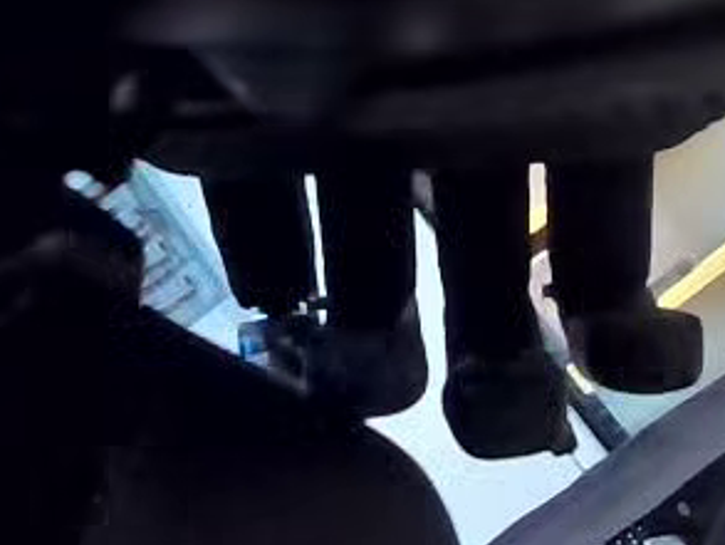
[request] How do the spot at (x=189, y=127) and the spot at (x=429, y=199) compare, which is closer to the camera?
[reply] Pretty sure it's the spot at (x=189, y=127).
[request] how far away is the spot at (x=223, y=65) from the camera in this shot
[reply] About 5.6 cm from the camera.
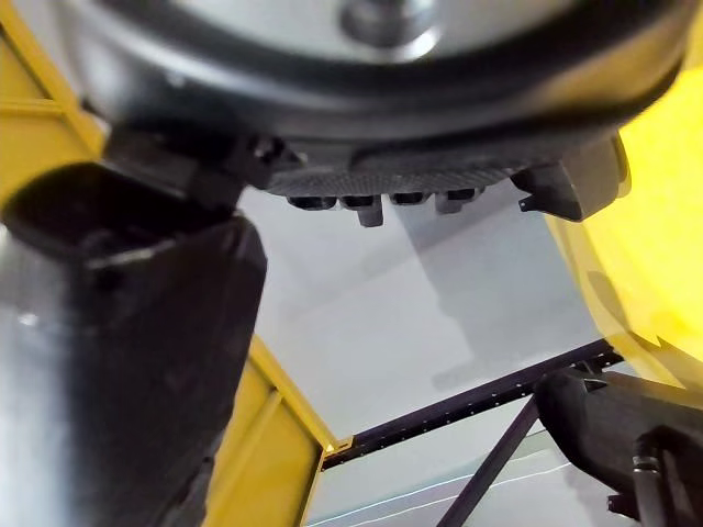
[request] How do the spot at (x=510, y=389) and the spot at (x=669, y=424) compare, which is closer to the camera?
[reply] Pretty sure it's the spot at (x=669, y=424).
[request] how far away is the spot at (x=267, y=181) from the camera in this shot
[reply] About 6.8 cm from the camera.
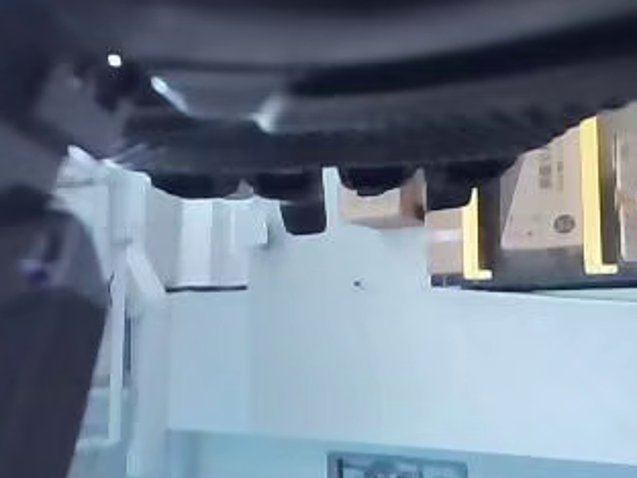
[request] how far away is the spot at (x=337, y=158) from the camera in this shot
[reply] About 7.5 cm from the camera.
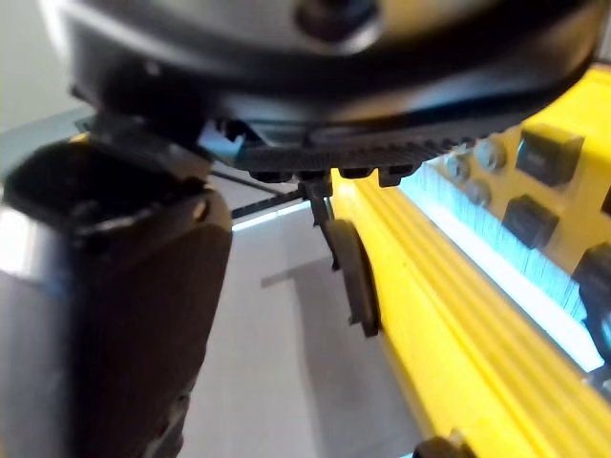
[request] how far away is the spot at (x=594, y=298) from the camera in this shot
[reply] About 19.1 cm from the camera.
